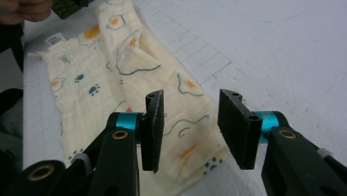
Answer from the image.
How far away from the viewer does the cloth located at (102, 61) sit in centimeters? Answer: 24.9
I need to know which is nearer the camera, point (242, 9) or point (156, 93). Answer: point (156, 93)
Compute the depth of point (144, 100) in camera coordinates. Use centimeters. Answer: 17.5
How far away from the viewer does point (252, 165) sit in centimeters? Answer: 7.5
Next, the distance between point (188, 40) and the cloth located at (102, 61). Use centimeters. Answer: 12.4
Is point (188, 40) or point (154, 140) the nearer one? Answer: point (154, 140)
